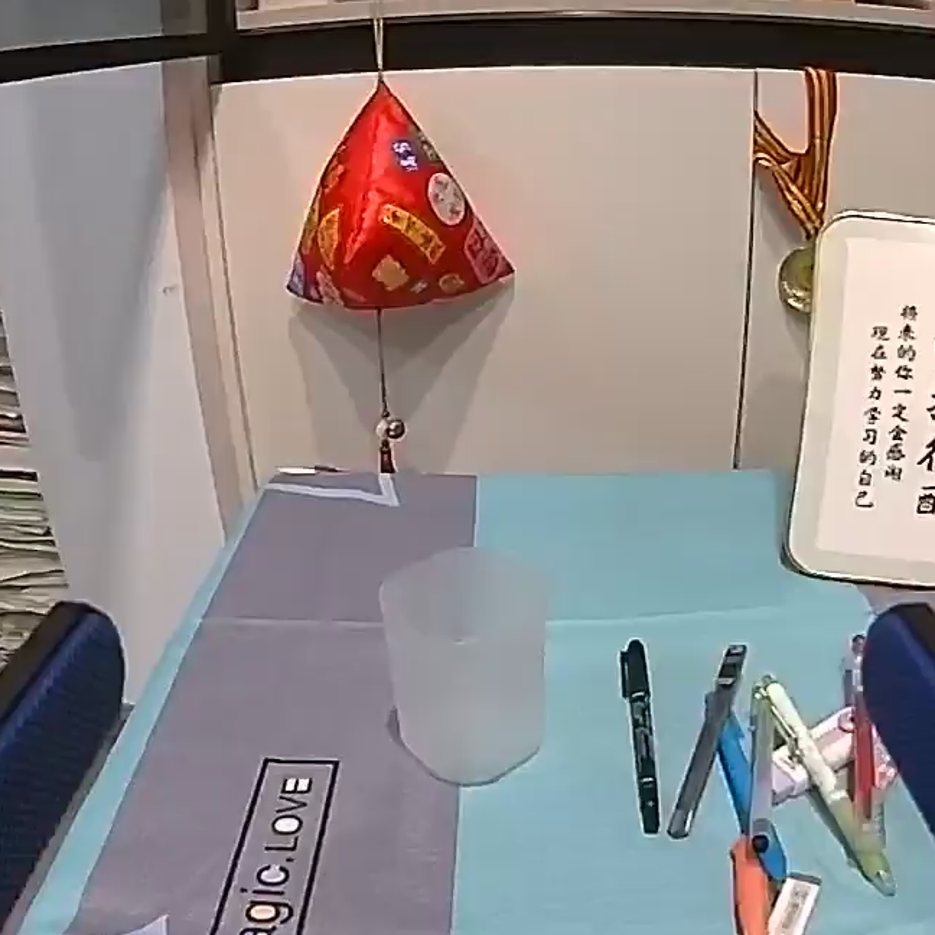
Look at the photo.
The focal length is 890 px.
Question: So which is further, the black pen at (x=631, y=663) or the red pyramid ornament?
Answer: the red pyramid ornament

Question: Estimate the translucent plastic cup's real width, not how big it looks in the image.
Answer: about 71 millimetres

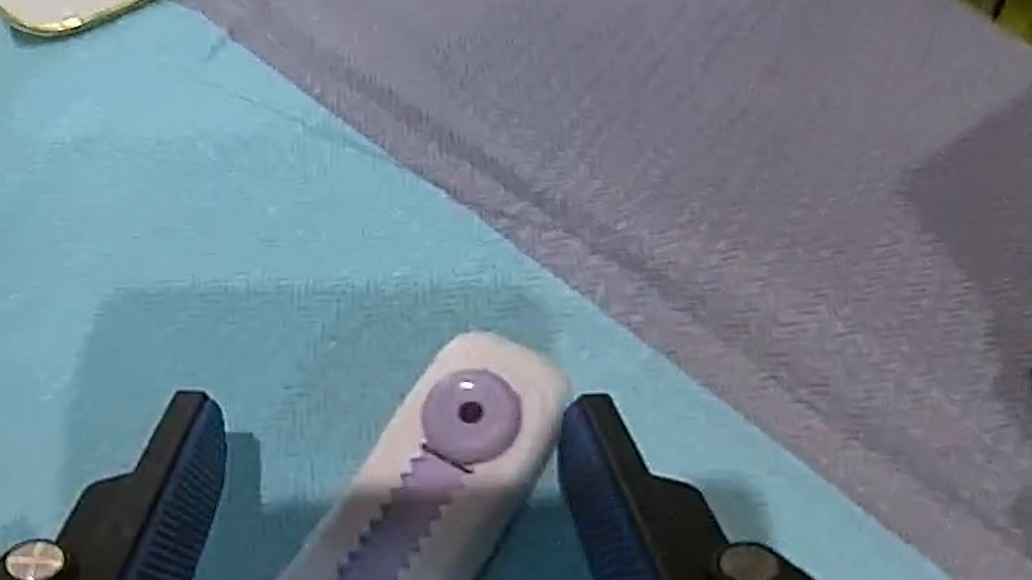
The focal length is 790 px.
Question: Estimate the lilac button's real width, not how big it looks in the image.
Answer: about 15 millimetres

